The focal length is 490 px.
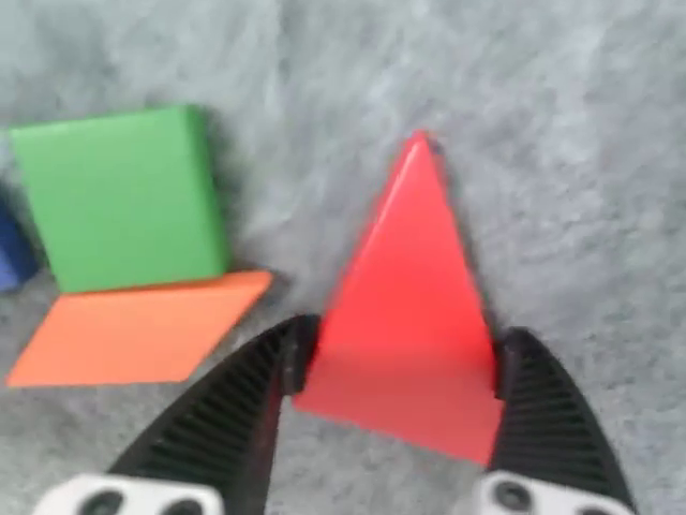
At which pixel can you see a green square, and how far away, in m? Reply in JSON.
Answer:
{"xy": [118, 194], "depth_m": 0.097}

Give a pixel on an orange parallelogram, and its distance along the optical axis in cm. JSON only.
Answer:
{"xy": [138, 327], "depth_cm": 11.2}

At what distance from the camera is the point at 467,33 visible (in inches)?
3.38

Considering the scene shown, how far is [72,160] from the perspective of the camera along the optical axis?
95 mm

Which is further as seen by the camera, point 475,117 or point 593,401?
point 593,401

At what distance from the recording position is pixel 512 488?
0.242 feet

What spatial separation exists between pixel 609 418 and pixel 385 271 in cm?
7.6

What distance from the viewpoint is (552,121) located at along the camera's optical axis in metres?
0.092

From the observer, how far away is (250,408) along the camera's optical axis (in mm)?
95

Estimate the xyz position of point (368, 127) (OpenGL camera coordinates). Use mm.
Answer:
(6, 24, -95)

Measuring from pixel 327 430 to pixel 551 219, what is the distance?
7.9 cm

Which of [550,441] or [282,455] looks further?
[282,455]

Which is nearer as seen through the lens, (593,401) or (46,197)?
(46,197)

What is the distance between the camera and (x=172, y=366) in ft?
0.386

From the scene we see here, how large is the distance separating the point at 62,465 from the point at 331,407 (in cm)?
8.8

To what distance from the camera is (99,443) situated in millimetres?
140

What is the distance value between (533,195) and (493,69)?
0.027m

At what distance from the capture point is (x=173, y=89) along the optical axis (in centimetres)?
9.4

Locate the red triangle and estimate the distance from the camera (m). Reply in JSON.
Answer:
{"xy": [414, 291], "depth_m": 0.106}

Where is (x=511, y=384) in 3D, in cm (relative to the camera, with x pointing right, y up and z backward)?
(3.6, -2.7, -10.0)
